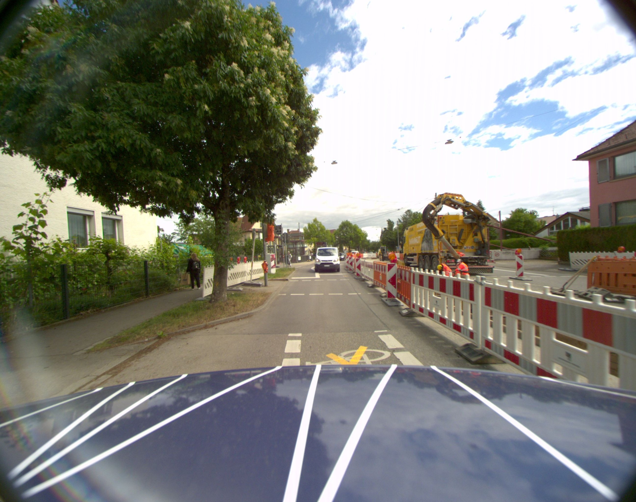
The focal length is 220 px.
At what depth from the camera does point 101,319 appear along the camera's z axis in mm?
5788

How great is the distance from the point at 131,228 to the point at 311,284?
9.29 metres

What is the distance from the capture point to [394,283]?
250 inches

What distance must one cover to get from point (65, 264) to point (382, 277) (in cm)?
1152

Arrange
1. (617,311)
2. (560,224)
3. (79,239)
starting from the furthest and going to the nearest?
(560,224)
(79,239)
(617,311)

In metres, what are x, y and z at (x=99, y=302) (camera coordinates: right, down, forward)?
(-6.71, 1.48, 6.81)

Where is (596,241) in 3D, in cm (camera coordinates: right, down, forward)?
(1663, -71, 1341)

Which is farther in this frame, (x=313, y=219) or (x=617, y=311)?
(x=313, y=219)

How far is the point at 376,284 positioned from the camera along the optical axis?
9.14 meters

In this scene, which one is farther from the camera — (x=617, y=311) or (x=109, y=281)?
(x=109, y=281)

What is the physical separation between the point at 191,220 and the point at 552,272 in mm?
20693

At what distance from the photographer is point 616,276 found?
6.11 m

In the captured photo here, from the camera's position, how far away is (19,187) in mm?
7018

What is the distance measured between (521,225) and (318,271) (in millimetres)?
64433

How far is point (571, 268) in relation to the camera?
13035 mm

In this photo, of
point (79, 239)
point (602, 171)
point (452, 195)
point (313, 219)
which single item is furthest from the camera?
point (313, 219)

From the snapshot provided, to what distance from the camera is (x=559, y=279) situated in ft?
40.7

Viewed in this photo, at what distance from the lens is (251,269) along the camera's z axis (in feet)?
34.3

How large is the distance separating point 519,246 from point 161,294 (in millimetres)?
47771

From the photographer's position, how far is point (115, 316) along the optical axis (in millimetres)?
6112

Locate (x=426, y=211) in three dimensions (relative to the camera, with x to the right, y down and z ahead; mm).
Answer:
(5417, -2097, 11260)

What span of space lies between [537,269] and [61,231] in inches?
1051

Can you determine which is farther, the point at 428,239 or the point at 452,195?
the point at 428,239
